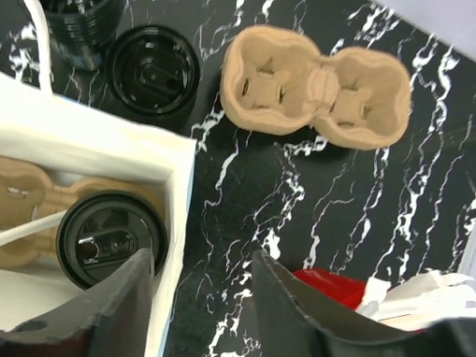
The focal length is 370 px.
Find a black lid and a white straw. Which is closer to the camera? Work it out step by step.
Black lid: pixel (110, 224), depth ≈ 29.2 cm
White straw: pixel (27, 229), depth ≈ 32.4 cm
Depths: 29.2 < 32.4
Closer: black lid
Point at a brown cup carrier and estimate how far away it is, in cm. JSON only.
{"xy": [282, 87], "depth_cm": 42.5}
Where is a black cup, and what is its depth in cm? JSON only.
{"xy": [79, 23], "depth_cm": 28.9}
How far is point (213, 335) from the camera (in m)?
0.434
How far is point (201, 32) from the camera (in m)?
0.439
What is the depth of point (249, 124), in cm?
38.5
